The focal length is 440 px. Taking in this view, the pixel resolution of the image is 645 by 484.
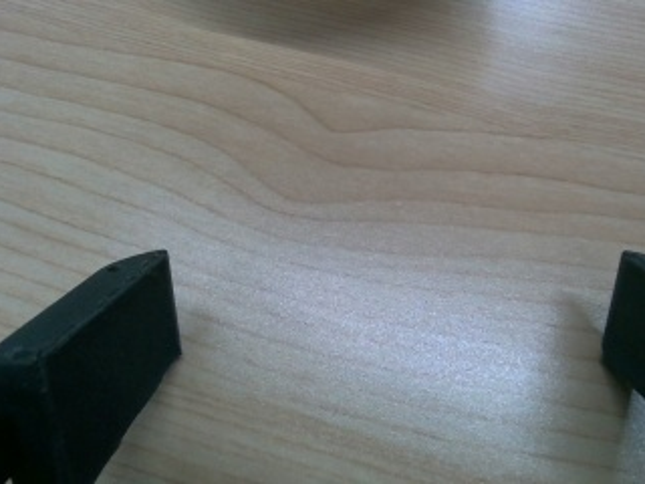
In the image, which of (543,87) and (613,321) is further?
(543,87)

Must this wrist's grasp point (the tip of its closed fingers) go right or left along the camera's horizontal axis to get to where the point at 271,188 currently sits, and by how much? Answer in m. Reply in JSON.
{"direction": "left", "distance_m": 0.029}

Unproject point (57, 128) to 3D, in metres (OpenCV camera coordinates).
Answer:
(-0.076, -0.033, 0.129)

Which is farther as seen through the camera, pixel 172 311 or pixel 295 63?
pixel 295 63

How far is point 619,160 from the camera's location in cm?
11.4

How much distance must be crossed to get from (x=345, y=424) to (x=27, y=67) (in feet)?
0.469

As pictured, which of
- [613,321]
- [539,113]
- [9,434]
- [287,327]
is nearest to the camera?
[9,434]

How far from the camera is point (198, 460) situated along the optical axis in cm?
8.9

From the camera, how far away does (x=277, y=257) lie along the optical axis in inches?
4.22

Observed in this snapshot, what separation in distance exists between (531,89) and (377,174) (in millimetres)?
56

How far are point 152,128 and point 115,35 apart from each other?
1.73 inches

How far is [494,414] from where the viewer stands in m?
0.089

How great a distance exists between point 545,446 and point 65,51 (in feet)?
0.567

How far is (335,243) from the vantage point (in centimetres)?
10.8

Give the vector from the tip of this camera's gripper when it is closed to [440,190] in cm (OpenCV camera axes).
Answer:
(1.5, -2.0, 0.1)

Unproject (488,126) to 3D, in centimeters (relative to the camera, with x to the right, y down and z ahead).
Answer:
(4.7, -3.3, 12.1)

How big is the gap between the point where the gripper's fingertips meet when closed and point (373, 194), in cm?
1.9

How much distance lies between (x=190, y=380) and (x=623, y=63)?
152 mm

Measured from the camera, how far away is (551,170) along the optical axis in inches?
4.48

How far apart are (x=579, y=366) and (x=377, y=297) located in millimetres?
46

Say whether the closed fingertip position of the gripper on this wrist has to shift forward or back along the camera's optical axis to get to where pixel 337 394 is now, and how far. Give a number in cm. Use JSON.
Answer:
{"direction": "back", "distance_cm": 1.9}

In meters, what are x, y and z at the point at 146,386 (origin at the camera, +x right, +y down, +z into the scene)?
(-0.030, 0.024, 0.076)

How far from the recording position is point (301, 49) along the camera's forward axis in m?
0.139

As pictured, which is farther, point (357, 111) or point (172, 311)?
point (357, 111)

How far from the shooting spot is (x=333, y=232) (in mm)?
109

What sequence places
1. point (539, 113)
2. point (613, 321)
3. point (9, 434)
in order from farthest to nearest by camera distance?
point (539, 113), point (613, 321), point (9, 434)

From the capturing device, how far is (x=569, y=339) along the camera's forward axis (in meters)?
0.094
